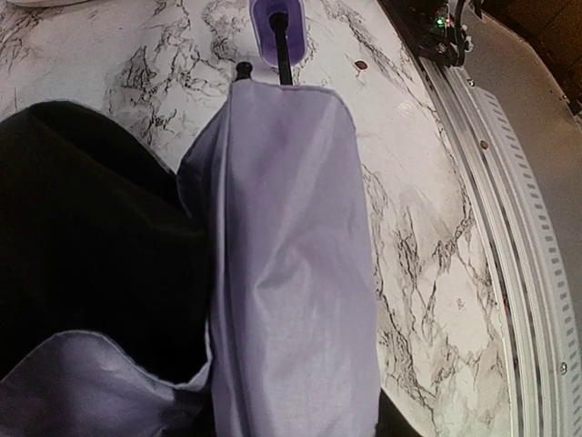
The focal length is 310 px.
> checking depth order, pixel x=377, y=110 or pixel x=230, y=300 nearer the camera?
Pixel x=230, y=300.
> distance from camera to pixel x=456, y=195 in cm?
~18.2 cm.
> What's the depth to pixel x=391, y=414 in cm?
~6.3 cm.
